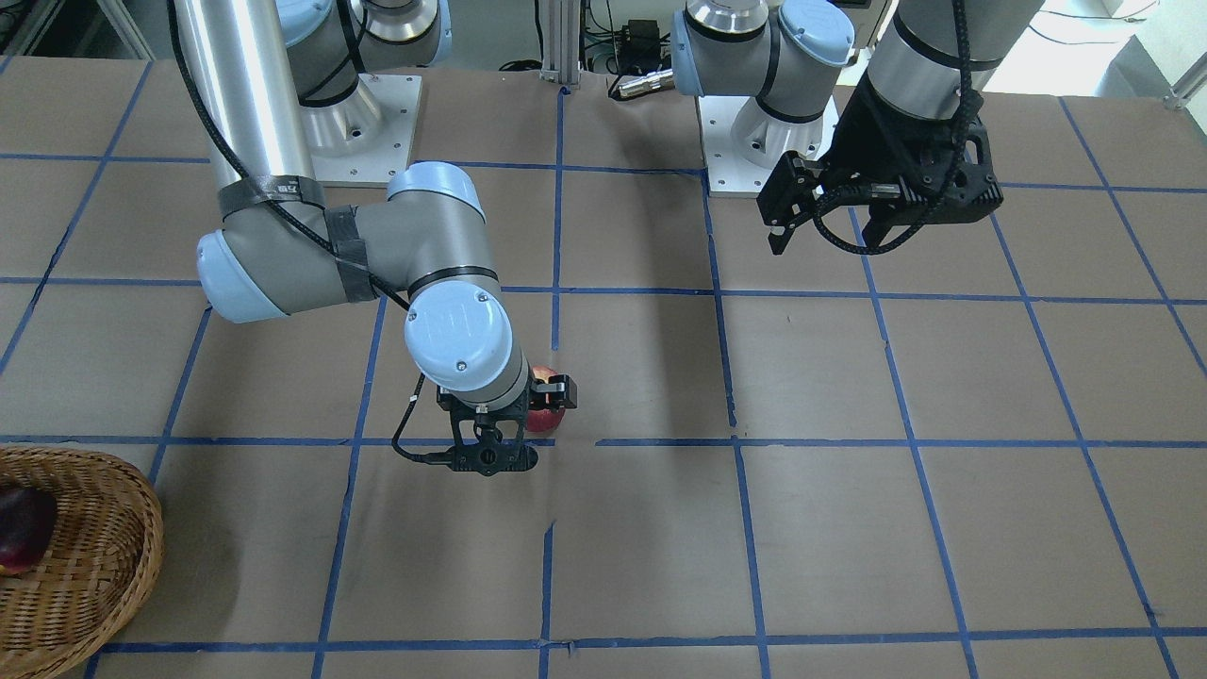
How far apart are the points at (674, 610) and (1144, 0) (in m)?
3.19
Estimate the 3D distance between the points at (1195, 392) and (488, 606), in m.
1.02
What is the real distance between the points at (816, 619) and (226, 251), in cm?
71.1
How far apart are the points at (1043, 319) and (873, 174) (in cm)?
68.8
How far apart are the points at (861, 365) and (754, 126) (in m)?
0.42
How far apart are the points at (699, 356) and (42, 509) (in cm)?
79.4
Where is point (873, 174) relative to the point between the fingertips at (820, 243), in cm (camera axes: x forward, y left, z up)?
-12.0, 0.1, 3.2
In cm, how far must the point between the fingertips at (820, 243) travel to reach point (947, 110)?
18.5
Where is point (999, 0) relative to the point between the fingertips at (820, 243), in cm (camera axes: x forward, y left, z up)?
-23.5, -2.2, 9.9
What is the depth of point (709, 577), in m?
0.78
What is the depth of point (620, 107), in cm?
115.9
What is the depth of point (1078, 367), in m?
0.94
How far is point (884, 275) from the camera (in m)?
1.01
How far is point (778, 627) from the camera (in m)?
0.76
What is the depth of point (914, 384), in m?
0.92
